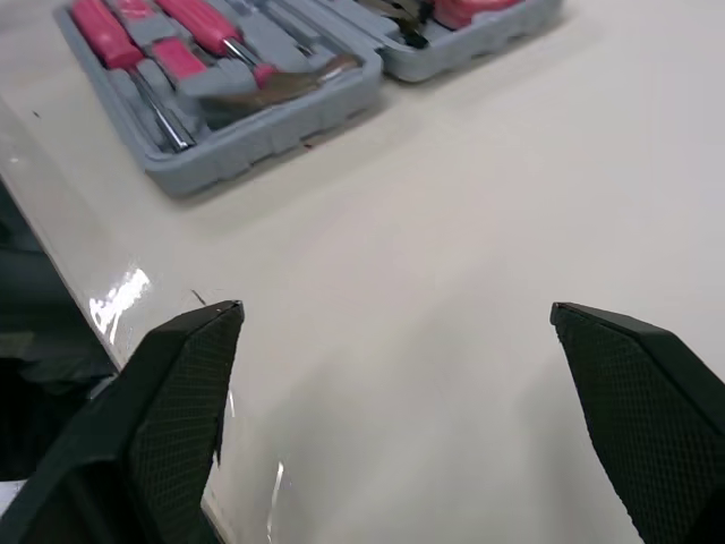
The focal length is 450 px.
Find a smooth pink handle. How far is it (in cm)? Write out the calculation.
Pixel: (102, 31)
Edge pixels: (89, 46), (118, 23)
Size in pixels = √((118 - 89)² + (46 - 23)²) = 37 px
True size ≈ 2.1 cm
Distance = focal length · true size / size in pixels = 450 · 2.1 / 37 = 25.5 cm
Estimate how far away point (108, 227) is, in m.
0.199
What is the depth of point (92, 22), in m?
0.266
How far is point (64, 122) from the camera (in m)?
0.254
